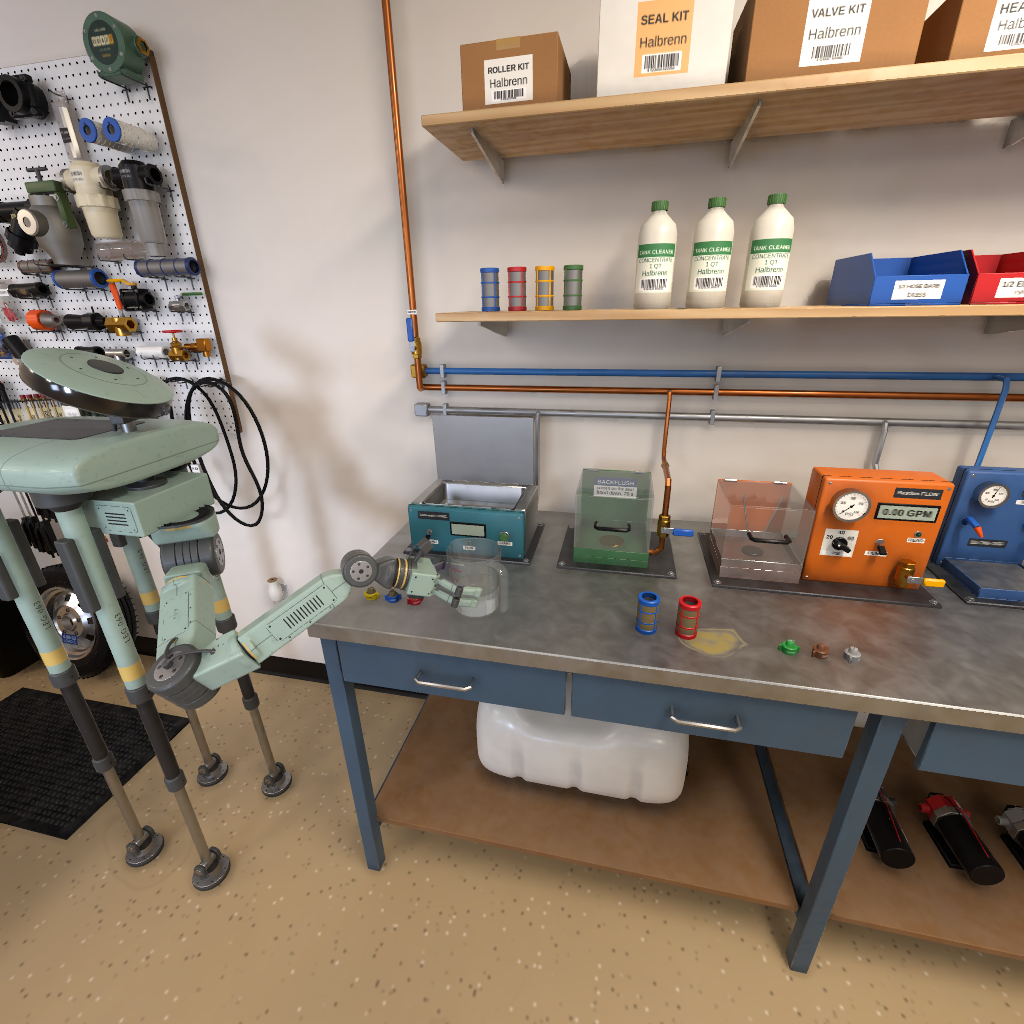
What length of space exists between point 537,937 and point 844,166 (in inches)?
80.79

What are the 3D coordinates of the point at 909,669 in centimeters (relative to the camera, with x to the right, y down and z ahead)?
(73.8, 29.2, 91.0)

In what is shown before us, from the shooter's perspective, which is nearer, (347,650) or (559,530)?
(347,650)

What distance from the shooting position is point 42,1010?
1.174 meters

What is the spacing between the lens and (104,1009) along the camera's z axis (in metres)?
1.174

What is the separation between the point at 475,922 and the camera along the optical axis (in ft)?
4.349

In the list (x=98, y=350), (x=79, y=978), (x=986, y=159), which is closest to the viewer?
(x=986, y=159)

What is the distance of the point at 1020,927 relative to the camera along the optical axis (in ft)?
3.692

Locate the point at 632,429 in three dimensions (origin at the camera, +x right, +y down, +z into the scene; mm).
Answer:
(362, -248, 1473)

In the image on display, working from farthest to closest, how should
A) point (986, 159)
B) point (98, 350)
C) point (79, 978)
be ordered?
point (98, 350)
point (79, 978)
point (986, 159)

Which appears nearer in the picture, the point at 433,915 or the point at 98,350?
the point at 433,915

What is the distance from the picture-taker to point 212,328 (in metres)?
1.617

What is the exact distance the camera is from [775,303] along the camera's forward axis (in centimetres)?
108.7

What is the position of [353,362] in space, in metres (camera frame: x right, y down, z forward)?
(-0.512, -0.483, 1.584)

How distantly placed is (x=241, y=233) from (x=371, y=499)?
910 mm

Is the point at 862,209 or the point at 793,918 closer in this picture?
the point at 862,209

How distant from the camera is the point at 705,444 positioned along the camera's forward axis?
1.444 m

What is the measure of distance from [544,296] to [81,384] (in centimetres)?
98.0

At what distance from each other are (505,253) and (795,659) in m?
1.223

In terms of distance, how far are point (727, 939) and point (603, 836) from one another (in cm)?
39.5

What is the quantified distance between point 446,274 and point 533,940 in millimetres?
1832

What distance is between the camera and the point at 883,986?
1.188m

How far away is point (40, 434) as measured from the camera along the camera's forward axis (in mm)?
1046
